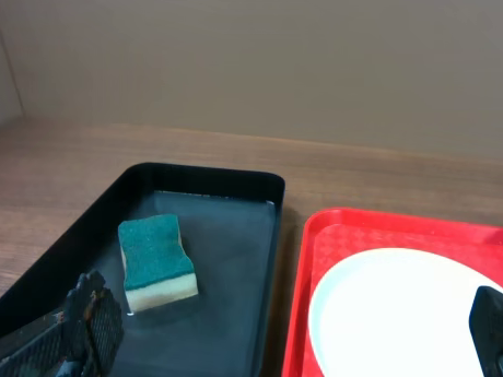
in the photo, does the red tray located at x=343, y=231 have to go down or up to get to the plate located at x=393, y=299?
Answer: Down.
From the camera's view, to reach the plate located at x=393, y=299, which way must the sponge travel horizontally?
Answer: Right.
If the robot picked up the red tray located at x=343, y=231, which horizontal direction would it need to carry it to reach the sponge?
Answer: Left.
